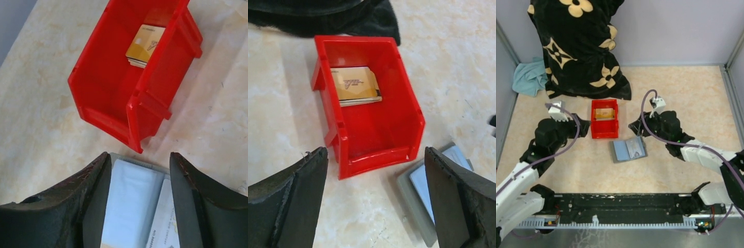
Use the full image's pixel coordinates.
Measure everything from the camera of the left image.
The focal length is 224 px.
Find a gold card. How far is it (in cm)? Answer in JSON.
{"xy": [145, 44], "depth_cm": 31.9}
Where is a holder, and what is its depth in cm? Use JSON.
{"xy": [132, 199], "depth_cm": 25.7}
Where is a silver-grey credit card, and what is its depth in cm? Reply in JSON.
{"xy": [166, 222], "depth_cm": 23.9}
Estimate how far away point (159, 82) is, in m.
0.25
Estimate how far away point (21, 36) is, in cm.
58.2
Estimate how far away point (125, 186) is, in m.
0.26
